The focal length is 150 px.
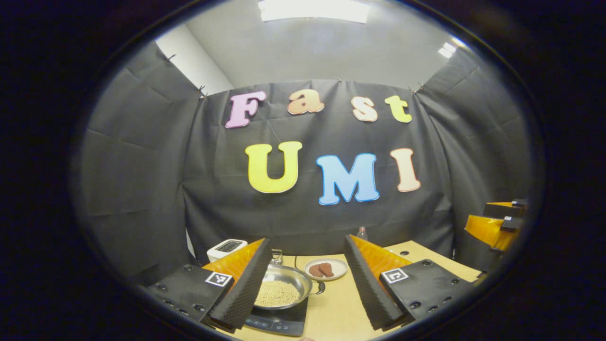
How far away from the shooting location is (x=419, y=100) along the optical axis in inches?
35.13

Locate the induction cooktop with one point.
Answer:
[279, 320]

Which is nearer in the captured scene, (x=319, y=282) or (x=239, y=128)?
(x=319, y=282)

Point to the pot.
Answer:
(282, 290)

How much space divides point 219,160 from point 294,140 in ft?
1.72

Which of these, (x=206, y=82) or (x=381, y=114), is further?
(x=206, y=82)

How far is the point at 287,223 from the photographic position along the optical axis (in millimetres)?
855

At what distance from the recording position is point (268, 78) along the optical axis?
2214mm

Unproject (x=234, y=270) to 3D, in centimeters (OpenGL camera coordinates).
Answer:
(-5.0, -8.0, -7.9)

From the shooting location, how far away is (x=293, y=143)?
0.92 metres

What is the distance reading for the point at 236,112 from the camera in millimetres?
992

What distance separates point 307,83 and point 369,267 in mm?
1327

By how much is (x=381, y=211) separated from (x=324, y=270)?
20.65 inches

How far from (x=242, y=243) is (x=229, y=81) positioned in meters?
3.08

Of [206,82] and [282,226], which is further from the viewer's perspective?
[206,82]

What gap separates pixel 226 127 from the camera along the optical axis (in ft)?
3.16

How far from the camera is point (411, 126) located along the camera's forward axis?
915mm

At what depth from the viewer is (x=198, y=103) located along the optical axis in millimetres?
1036

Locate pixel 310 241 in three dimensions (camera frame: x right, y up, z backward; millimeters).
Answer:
(47, -477, -834)
